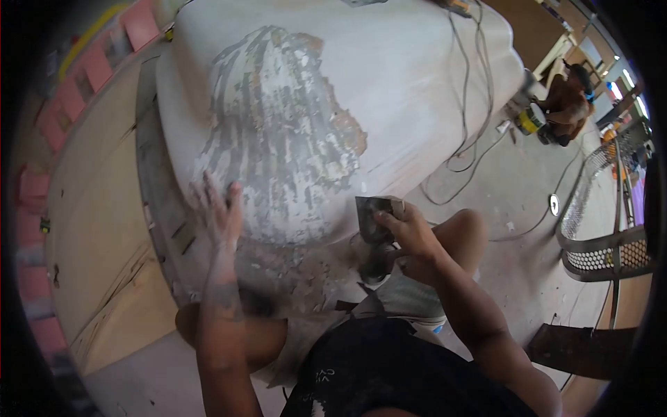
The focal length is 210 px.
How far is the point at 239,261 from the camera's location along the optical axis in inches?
29.21

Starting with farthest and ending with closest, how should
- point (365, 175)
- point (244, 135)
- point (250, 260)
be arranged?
point (250, 260) > point (365, 175) > point (244, 135)

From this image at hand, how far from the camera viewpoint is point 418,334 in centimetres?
33.4

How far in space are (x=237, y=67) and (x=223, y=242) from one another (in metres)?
0.322

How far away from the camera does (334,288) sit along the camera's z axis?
2.503 ft

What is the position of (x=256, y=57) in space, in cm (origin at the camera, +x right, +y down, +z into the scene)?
(-13.7, -25.9, 28.9)

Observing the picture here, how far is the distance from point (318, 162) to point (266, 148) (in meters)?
0.109

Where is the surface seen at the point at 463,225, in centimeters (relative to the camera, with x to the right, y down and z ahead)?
(27.3, 4.3, 39.4)

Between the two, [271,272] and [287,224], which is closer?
[287,224]

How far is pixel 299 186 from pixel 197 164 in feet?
0.844

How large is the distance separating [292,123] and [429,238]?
316 millimetres

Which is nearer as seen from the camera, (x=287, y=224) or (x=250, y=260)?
(x=287, y=224)

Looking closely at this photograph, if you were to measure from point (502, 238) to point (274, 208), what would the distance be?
1021 mm

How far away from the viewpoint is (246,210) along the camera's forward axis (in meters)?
0.414

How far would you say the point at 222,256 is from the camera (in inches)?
13.36

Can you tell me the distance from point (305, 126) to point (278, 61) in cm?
13.7

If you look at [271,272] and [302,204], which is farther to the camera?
[271,272]

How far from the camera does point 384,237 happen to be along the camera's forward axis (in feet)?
1.301

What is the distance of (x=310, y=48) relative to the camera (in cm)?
30.4

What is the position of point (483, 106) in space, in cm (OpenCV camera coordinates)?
(52.7, -35.0, 55.7)

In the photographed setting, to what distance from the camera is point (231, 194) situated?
389mm

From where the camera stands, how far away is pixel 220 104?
1.088ft

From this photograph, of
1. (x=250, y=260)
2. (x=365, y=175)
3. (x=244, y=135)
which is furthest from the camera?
(x=250, y=260)
